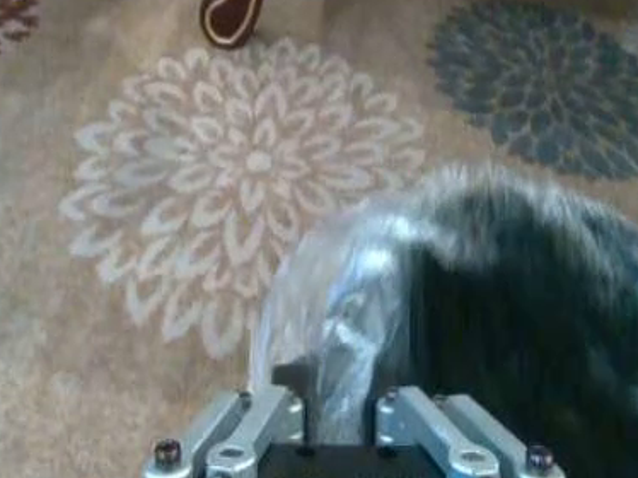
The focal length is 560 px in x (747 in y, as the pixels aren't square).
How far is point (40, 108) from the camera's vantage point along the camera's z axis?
683 millimetres

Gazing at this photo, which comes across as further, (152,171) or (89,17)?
(89,17)

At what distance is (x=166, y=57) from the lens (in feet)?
2.521

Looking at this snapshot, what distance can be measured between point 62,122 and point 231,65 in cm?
22.9

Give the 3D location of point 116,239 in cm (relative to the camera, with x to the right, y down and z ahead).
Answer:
(-21.4, 0.0, 58.1)

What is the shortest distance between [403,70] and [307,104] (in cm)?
16.0

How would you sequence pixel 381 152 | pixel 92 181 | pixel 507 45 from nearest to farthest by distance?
pixel 92 181 < pixel 381 152 < pixel 507 45

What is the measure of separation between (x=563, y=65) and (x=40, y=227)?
2.456ft

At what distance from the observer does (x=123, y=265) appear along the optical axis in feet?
1.848

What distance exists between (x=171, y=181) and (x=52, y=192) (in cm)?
13.1

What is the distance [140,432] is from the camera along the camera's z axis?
471 mm

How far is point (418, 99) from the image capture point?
76.5cm

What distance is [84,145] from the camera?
2.147ft

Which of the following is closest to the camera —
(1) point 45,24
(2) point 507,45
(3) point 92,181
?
(3) point 92,181

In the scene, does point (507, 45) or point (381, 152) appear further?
point (507, 45)

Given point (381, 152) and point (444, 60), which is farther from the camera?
point (444, 60)

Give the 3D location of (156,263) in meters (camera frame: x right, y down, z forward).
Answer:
(-0.168, 0.018, 0.569)

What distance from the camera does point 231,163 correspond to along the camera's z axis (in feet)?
2.166

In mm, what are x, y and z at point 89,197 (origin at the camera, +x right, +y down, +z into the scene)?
(-256, -36, 609)

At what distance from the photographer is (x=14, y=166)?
24.60 inches

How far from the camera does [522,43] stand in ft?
2.874

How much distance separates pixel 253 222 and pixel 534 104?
43.4 cm

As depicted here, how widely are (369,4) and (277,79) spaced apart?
0.234 meters
